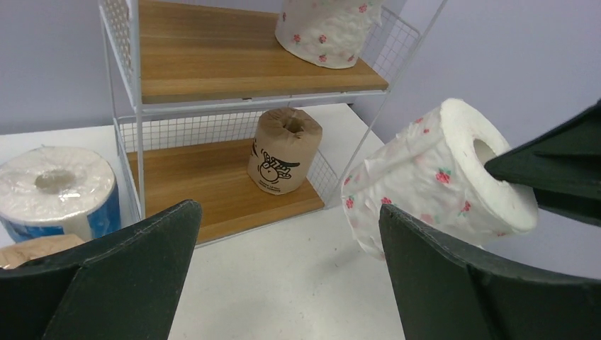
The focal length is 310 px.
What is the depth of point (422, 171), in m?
0.218
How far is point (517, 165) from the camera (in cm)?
22.7
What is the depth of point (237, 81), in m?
0.291
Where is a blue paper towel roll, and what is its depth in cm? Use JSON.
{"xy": [59, 191], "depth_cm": 31.8}
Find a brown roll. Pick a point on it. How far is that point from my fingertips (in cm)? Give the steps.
Where the fingertips would meet: pixel (288, 208), depth ≈ 14.9 cm
Brown roll: pixel (288, 131), depth ≈ 46.6 cm
Forward = object depth - fingertip depth = 46.6 - 14.9 = 31.7 cm
Right of the fingertips ≈ -1.0 cm
Down from the fingertips ≈ -8.2 cm
Straight-line distance = √(forward² + right² + down²) = √(31.7² + (-1.0)² + (-8.2)²) = 32.8 cm
